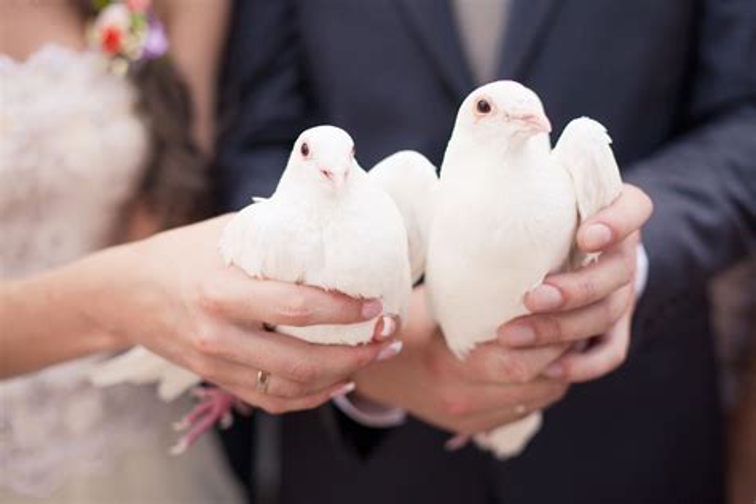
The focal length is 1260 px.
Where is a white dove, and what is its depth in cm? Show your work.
Pixel: (509, 219)
Opposite edges: (477, 442), (535, 94)
Span in pixels = √((535 − 477)² + (442 − 94)²) = 353 px
True span ≈ 20.0 cm
Distance from the camera = focal length × true span ÷ span in pixels = 1260 × 20.0 ÷ 353 = 71.4 cm
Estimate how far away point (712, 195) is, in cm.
96.2
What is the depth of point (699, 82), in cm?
102.6
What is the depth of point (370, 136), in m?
1.023
